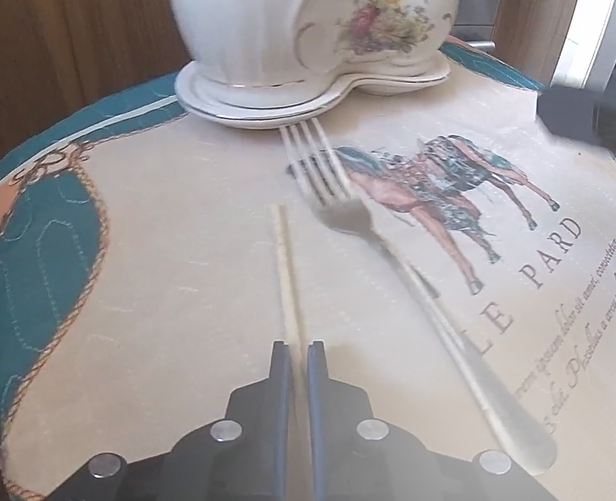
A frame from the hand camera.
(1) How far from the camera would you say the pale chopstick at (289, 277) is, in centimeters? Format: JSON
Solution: {"answer_cm": 15.0}
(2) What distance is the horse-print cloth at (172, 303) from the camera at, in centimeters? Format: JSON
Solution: {"answer_cm": 14.0}
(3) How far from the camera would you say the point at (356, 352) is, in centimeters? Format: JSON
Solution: {"answer_cm": 13.2}
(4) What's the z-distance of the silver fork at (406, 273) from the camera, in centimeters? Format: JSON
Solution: {"answer_cm": 15.4}
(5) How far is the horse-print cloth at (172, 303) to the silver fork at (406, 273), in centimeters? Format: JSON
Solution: {"answer_cm": 9.2}
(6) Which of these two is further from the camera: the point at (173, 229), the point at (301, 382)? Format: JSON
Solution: {"answer": "point at (173, 229)"}
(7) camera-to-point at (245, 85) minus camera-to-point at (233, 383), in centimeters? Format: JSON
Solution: {"answer_cm": 5.9}
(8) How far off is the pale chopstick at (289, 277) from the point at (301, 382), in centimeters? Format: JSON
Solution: {"answer_cm": 4.3}
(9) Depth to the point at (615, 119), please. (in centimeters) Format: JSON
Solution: {"answer_cm": 7.6}
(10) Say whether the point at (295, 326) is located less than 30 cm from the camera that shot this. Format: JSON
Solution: {"answer": true}
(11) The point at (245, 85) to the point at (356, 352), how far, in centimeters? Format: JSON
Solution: {"answer_cm": 13.6}
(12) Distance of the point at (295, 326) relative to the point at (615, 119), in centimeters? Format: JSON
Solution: {"answer_cm": 12.3}
